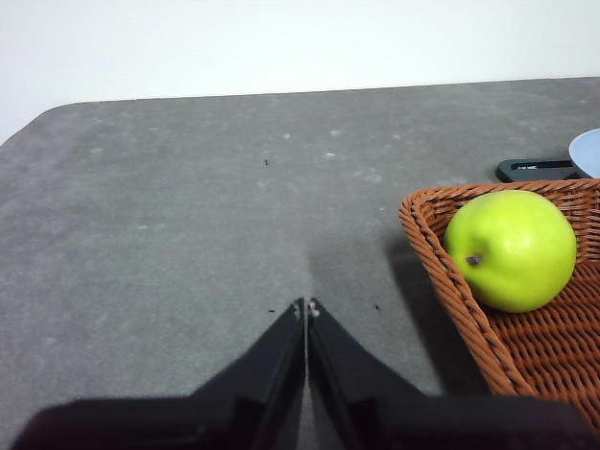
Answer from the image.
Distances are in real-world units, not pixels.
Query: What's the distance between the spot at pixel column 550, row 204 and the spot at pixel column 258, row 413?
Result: 24.8cm
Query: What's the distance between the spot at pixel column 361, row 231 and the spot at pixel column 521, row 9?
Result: 57.7cm
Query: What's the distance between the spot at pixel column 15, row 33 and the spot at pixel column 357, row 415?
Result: 78.5cm
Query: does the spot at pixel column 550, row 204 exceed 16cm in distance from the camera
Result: yes
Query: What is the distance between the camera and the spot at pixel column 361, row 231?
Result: 38.4cm
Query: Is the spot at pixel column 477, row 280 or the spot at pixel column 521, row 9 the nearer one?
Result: the spot at pixel column 477, row 280
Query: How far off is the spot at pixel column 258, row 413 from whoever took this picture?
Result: 6.7cm
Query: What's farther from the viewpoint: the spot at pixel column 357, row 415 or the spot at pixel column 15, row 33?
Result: the spot at pixel column 15, row 33
